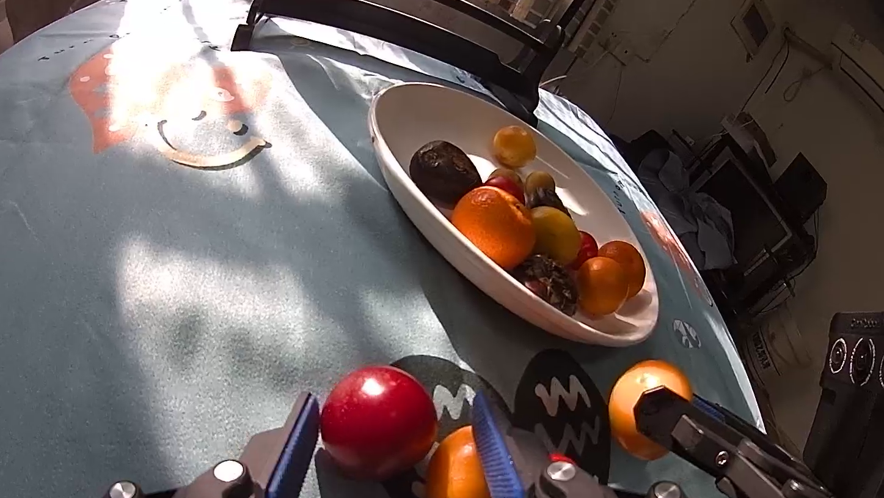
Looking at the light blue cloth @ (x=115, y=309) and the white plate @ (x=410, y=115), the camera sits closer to the light blue cloth.
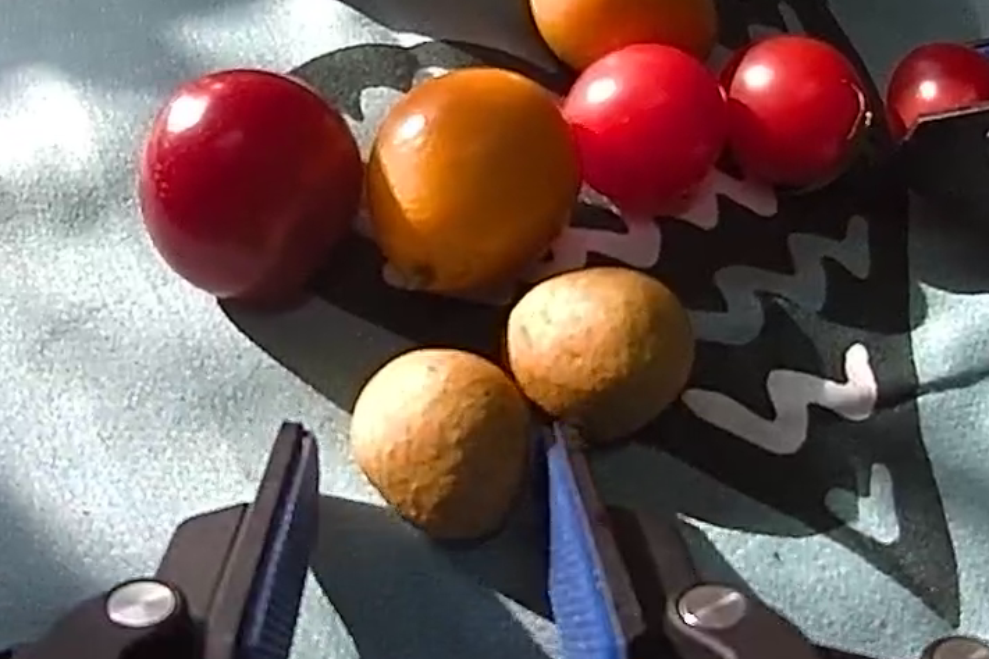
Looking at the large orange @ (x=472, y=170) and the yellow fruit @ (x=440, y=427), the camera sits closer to the yellow fruit.
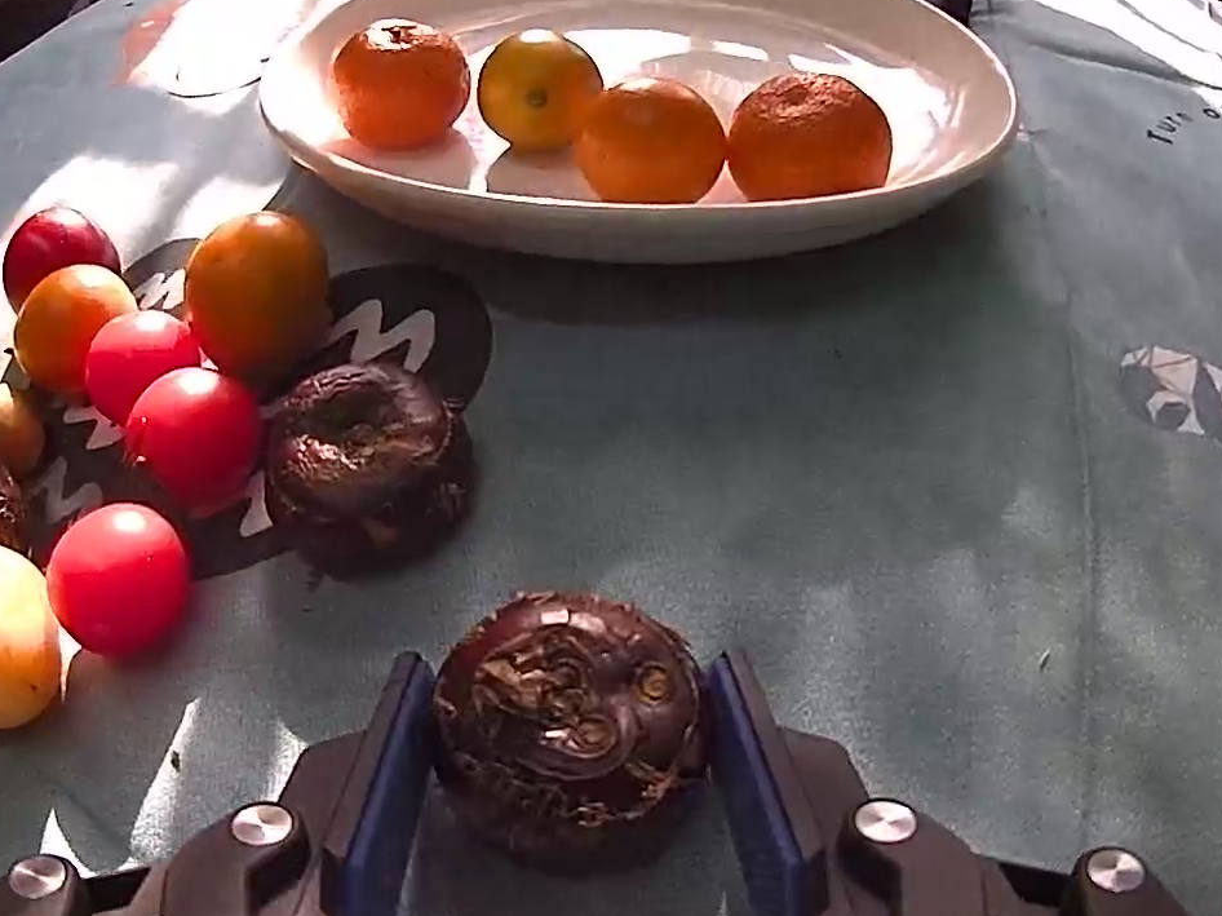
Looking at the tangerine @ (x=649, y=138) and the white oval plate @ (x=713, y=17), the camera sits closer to the tangerine.
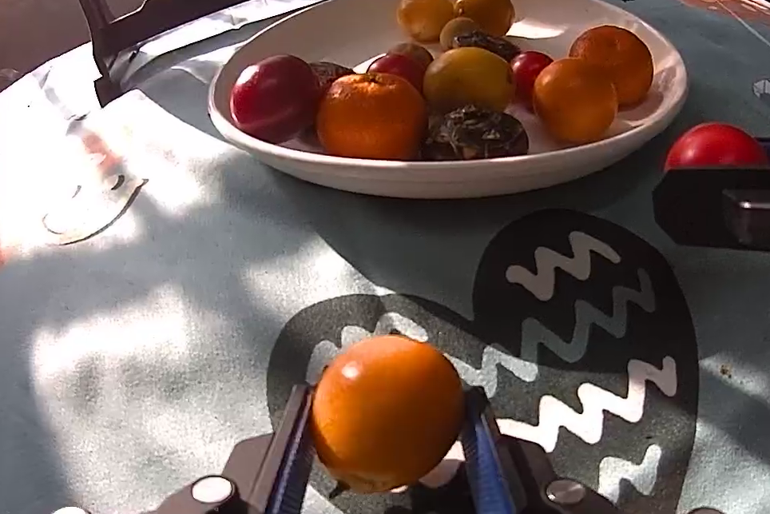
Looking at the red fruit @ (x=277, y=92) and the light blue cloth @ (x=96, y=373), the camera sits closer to the light blue cloth.
